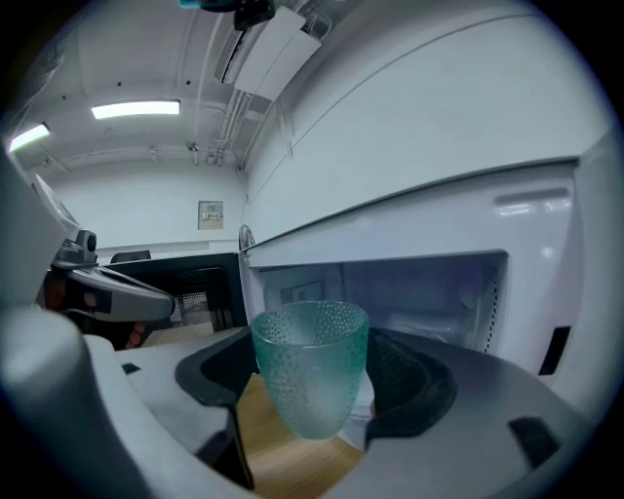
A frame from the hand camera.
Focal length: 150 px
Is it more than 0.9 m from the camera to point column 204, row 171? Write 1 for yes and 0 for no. 1
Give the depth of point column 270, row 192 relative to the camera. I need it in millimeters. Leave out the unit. 1746
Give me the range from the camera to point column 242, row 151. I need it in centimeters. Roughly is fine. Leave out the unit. 224
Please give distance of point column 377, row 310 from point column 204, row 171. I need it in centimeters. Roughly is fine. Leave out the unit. 332
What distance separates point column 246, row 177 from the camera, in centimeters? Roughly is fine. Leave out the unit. 264
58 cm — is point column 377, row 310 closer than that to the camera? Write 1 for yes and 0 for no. 1
